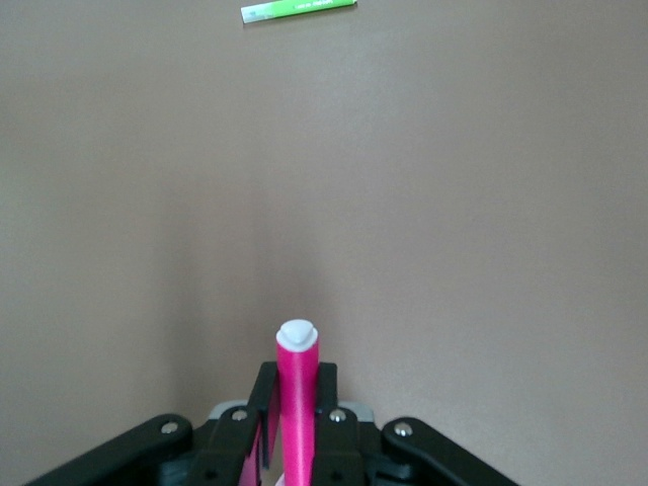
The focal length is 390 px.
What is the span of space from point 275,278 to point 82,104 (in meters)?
0.291

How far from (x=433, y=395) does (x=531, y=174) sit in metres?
0.218

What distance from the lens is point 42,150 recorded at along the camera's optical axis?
399 mm

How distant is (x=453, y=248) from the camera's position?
0.342 m

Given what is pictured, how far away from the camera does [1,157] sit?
0.399 metres

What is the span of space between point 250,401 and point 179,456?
0.029m

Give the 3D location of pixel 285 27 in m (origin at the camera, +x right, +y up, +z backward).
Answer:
(-0.046, 0.241, -0.433)

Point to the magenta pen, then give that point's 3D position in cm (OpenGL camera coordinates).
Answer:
(298, 405), at (-1.0, -5.9, -14.3)

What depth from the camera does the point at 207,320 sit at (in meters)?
0.333

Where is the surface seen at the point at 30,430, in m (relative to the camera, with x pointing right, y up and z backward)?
(-0.238, -0.150, -0.313)

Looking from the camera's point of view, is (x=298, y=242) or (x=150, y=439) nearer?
(x=150, y=439)

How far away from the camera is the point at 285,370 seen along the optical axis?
14.1cm

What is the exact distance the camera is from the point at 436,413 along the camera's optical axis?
11.83 inches

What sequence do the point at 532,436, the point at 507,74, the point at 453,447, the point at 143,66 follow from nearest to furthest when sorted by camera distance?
the point at 453,447, the point at 532,436, the point at 507,74, the point at 143,66

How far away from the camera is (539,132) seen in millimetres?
374

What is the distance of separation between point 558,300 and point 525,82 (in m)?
0.222

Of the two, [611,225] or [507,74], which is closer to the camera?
[611,225]

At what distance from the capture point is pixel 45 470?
303 mm
